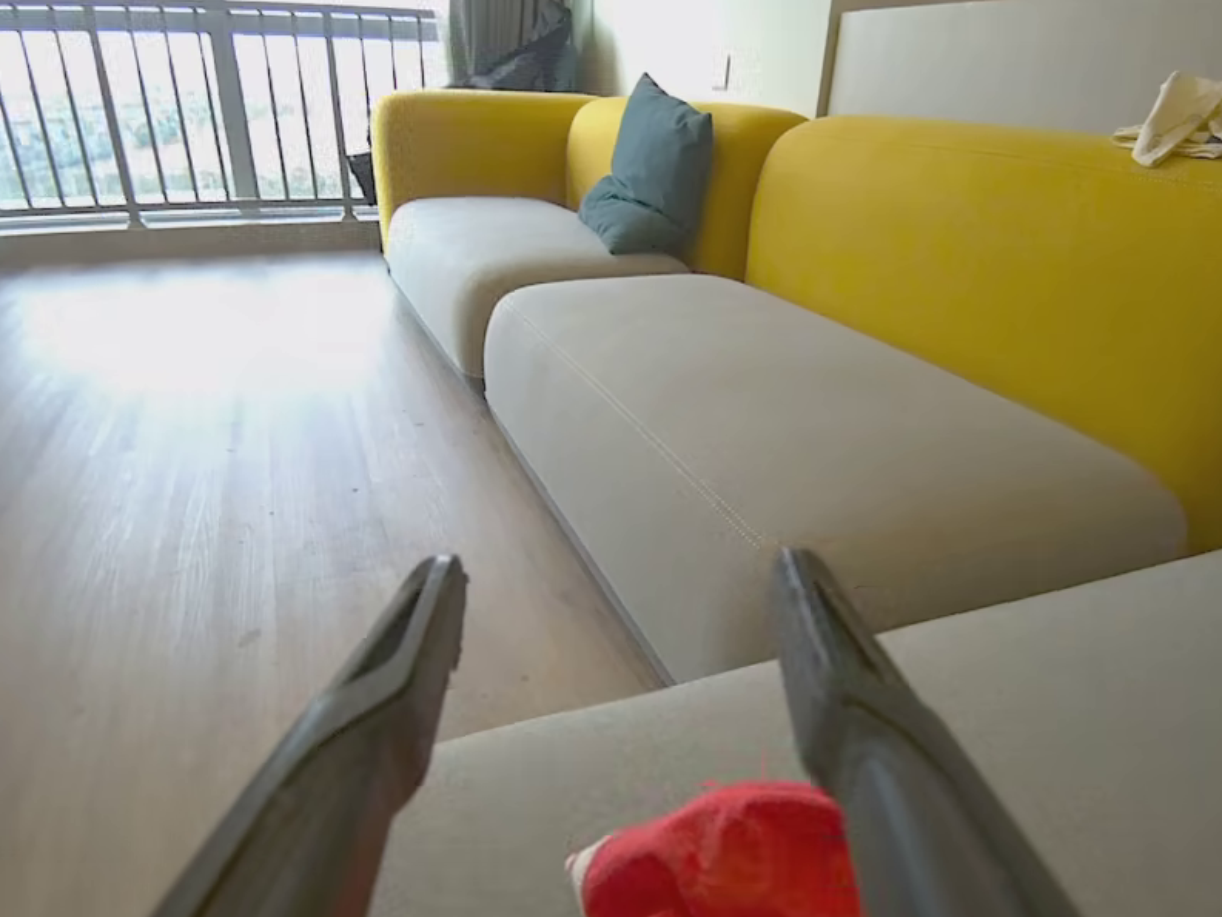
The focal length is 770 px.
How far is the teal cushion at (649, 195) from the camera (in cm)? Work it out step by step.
True size ~ 35.7 cm
Edge pixels: (621, 255), (692, 106)
Size in pixels = sqrt((692 - 621)**2 + (255 - 106)**2) = 165 px
Distance = focal length * true size / size in pixels = 770 * 35.7 / 165 = 166.6 cm
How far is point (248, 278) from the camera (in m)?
2.790
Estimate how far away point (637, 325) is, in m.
1.207
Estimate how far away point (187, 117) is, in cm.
311.1
